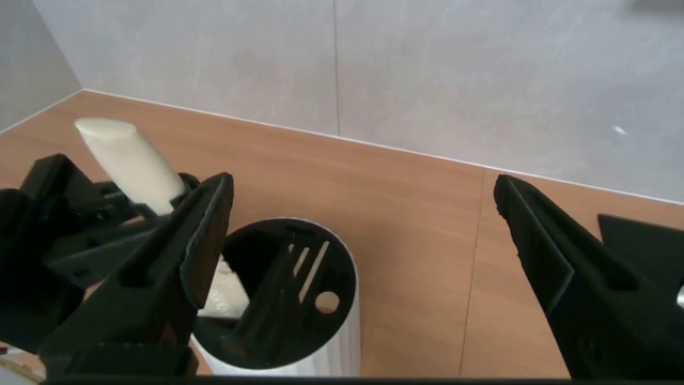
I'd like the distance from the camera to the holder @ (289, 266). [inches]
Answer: 12.2 in
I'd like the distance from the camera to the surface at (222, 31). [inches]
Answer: 28.0 in
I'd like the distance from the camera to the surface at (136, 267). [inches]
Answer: 3.1 in
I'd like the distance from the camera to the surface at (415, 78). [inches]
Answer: 24.5 in
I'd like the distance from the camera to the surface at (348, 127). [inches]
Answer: 29.7 in
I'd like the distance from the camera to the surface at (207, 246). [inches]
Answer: 3.9 in
